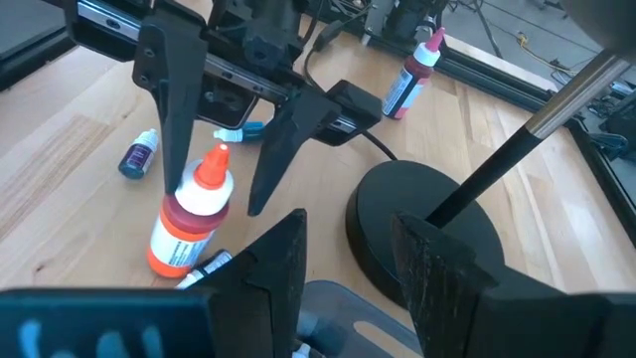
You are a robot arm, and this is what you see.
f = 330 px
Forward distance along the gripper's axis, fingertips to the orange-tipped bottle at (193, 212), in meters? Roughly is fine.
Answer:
Close to 0.05 meters.
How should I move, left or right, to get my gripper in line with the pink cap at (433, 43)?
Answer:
I'm going with right.
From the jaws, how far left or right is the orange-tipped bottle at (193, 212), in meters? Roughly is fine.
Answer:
It comes to 0.07 meters to the left.
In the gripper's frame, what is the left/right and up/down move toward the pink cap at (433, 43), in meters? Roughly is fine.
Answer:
The gripper should go 0.12 meters to the right and 0.07 meters up.
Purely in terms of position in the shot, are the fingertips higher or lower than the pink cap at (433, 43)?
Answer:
The fingertips are lower in the shot.
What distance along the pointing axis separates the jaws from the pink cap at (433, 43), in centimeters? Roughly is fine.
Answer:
Around 29 centimeters forward.
